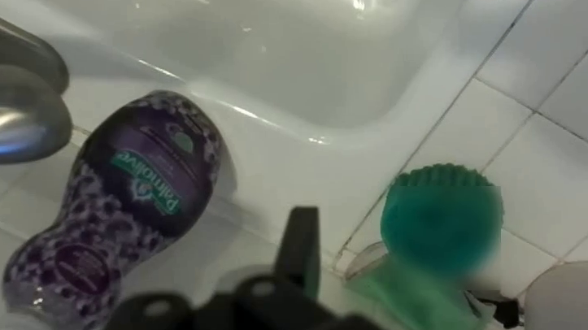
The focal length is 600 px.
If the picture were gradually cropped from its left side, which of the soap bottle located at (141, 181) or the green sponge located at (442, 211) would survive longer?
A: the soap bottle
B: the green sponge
B
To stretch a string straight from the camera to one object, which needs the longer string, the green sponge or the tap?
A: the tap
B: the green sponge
B
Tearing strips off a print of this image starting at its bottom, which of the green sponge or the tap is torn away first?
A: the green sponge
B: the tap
A
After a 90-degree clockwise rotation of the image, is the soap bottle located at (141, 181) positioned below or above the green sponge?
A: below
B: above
B
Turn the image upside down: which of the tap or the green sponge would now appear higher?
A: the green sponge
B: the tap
A
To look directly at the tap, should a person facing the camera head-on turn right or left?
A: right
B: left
A
